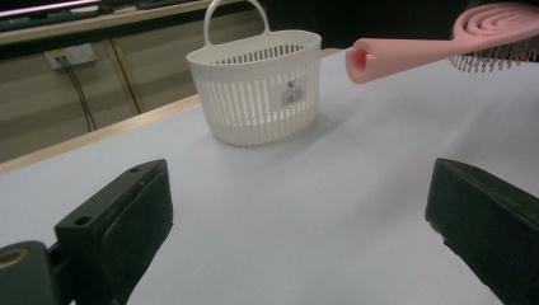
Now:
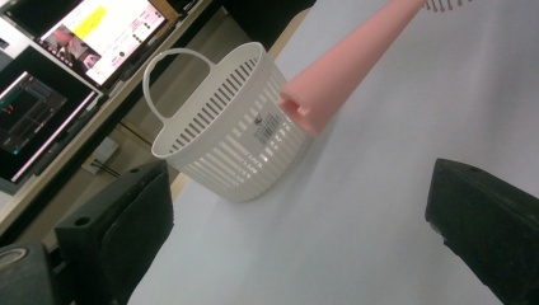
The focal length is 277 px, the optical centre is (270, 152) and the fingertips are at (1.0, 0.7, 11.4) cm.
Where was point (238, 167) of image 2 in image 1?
[253, 110]
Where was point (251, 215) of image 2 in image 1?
[233, 158]
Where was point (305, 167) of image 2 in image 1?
[301, 142]
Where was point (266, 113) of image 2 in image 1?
[298, 84]
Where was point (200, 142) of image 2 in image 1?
[240, 70]
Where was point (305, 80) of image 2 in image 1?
[381, 41]
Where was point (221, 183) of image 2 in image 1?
[229, 116]
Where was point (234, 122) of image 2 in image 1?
[275, 73]
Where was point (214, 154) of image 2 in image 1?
[244, 86]
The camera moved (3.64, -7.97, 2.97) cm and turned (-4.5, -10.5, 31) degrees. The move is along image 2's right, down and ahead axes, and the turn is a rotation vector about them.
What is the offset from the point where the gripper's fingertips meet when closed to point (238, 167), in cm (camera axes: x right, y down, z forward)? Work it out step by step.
Same point in image 1: (253, 110)
Lens distortion: small
Without the rotation = (253, 110) rotated by (4.5, 10.5, -31) degrees = (276, 90)
Parallax in y = 90 - 167 = -77 px
Pixels from centre = 90 - 152 = -62 px
Depth = (focal length × move down - pixels from centre × move ahead) / parallax = (277 × (-7.97) - (-62) × 2.97) / (-77) = (-2207.69 - (-184.14)) / (-77) = -2023.55 / (-77) = 26.3 cm
Right of the camera = (x - centre x) × depth / focal length = (238 - 270) × 26.3 / 277 = -3.0 cm
Down from the camera = (y - centre y) × depth / focal length = (167 - 152) × 26.3 / 277 = 1.4 cm
Offset = (right, down, depth) - fingertips = (-3.0, 1.4, 26.3) - (1.0, 0.7, 11.4) = (-4.0, 0.7, 14.9) cm
Between the fingers? no
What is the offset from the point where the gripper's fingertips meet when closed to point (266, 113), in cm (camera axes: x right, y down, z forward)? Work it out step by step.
Same point in image 1: (298, 84)
Lens distortion: small
Without the rotation = (298, 84) rotated by (4.5, 10.5, -31) degrees = (302, 41)
Parallax in y = 41 - 113 = -72 px
Pixels from centre = 41 - 152 = -111 px
Depth = (focal length × move down - pixels from centre × move ahead) / parallax = (277 × (-7.97) - (-111) × 2.97) / (-72) = (-2207.69 - (-329.67)) / (-72) = -1878.02 / (-72) = 26.1 cm
Right of the camera = (x - centre x) × depth / focal length = (266 - 270) × 26.1 / 277 = -0.4 cm
Down from the camera = (y - centre y) × depth / focal length = (113 - 152) × 26.1 / 277 = -3.7 cm
Offset = (right, down, depth) - fingertips = (-0.4, -3.7, 26.1) - (1.0, 0.7, 11.4) = (-1.4, -4.4, 14.7) cm
Between the fingers? no
